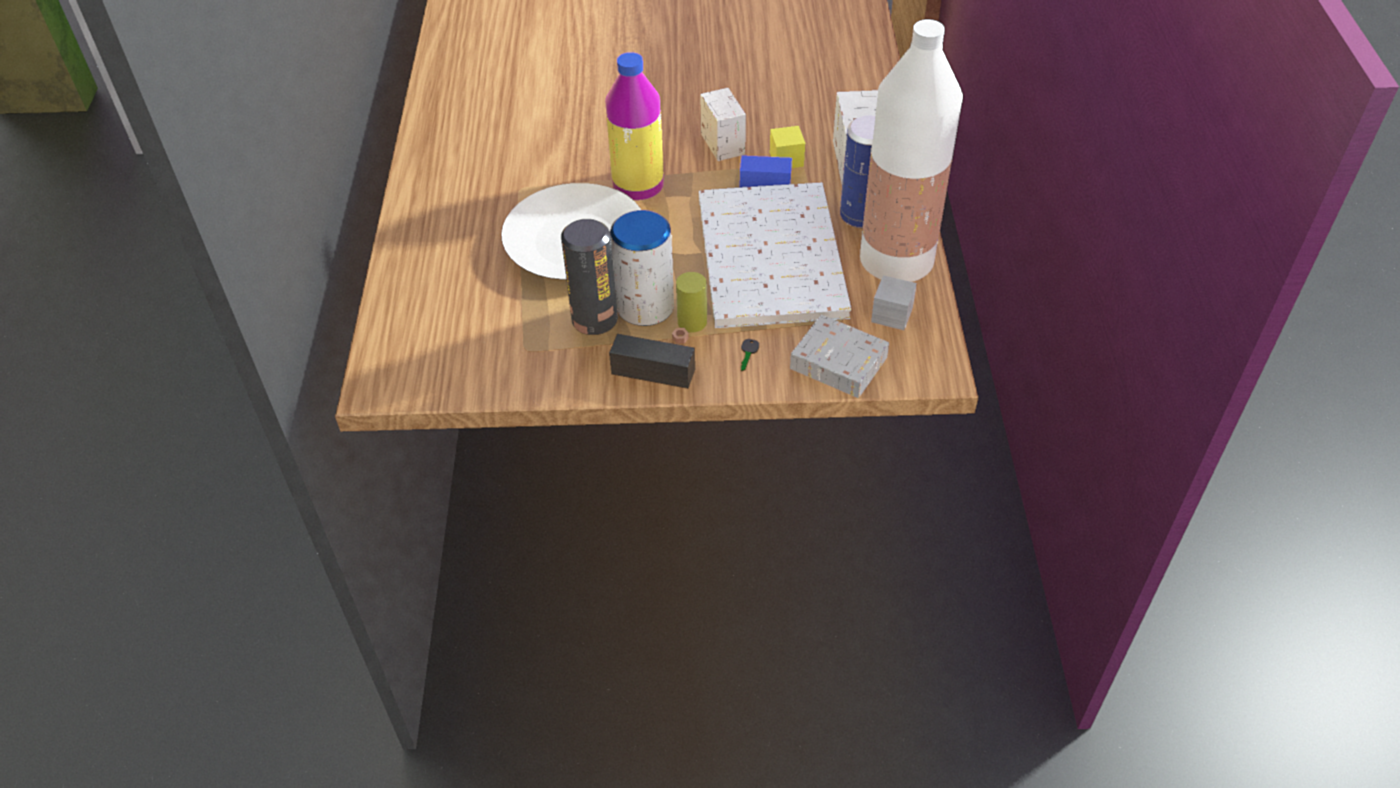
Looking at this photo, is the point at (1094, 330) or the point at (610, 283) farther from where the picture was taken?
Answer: point at (1094, 330)
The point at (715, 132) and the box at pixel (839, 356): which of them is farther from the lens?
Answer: point at (715, 132)
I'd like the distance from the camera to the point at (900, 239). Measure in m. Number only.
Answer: 1.41
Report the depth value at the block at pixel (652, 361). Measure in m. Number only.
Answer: 1.34
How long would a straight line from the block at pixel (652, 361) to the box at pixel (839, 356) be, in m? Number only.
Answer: 0.20
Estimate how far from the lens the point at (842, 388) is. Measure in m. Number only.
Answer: 1.35
